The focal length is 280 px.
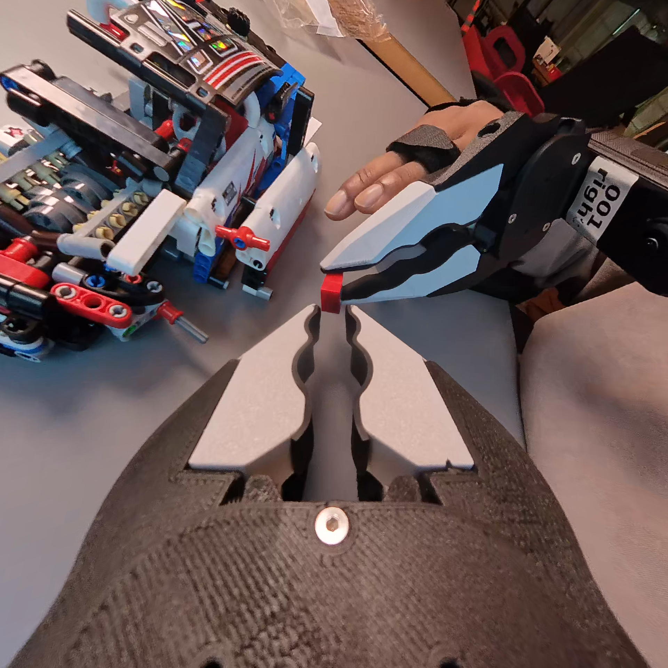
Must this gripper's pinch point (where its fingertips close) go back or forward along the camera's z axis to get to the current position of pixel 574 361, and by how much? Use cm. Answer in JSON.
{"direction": "forward", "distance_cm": 9.4}

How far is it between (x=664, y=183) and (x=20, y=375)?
0.28 m

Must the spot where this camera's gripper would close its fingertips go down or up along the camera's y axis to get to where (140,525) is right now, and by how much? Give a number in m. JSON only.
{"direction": "down", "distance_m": 0.051}

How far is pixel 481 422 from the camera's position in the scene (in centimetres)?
7.4

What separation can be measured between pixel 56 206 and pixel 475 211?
183 millimetres

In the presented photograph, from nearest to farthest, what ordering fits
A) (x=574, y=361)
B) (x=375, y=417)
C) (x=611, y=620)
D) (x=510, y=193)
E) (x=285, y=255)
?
(x=611, y=620) → (x=375, y=417) → (x=510, y=193) → (x=285, y=255) → (x=574, y=361)

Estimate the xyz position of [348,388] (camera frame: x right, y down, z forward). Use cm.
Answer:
(0.9, 3.4, 17.4)

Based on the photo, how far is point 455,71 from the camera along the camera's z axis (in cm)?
61.4

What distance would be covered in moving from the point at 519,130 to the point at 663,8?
695.1 centimetres

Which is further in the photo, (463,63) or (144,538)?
(463,63)

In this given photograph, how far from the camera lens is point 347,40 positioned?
0.43m

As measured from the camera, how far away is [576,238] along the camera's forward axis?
0.867 feet

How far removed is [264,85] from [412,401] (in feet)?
0.61

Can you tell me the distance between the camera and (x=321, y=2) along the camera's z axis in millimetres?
349

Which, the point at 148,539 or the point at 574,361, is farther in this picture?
the point at 574,361

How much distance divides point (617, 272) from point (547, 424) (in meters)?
0.17

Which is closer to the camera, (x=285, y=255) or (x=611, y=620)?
(x=611, y=620)

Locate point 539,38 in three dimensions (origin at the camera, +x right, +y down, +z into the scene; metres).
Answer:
(2.313, -3.326, 3.150)

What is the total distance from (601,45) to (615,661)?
6.57 m

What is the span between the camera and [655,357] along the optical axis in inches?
8.13

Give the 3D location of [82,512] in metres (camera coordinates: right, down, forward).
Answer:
(-0.086, 0.062, 0.097)

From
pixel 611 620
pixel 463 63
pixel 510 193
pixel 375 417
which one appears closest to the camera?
pixel 611 620

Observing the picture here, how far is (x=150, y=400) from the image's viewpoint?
12.0 centimetres

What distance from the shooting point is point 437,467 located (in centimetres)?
6.4

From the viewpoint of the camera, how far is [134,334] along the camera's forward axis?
0.414ft

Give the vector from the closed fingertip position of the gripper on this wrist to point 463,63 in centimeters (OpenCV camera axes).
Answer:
(33.2, -68.0, 56.6)

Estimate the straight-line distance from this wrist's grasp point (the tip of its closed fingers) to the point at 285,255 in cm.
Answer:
6.4
